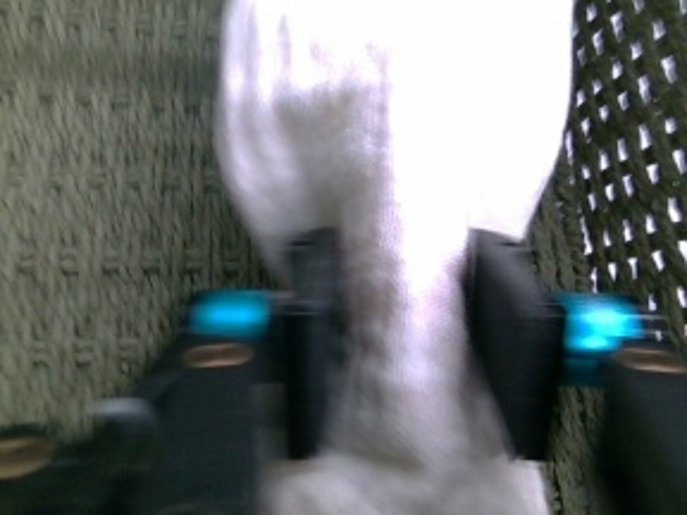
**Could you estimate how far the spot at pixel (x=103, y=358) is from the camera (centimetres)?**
13.3 centimetres.

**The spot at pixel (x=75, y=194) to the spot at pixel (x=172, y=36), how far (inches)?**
2.4 inches.

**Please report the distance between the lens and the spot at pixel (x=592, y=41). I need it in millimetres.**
178 millimetres.

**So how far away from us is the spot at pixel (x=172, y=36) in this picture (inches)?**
6.5 inches.

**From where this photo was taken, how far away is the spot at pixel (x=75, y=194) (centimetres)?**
14.3 centimetres.

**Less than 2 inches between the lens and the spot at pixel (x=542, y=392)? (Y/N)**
N.

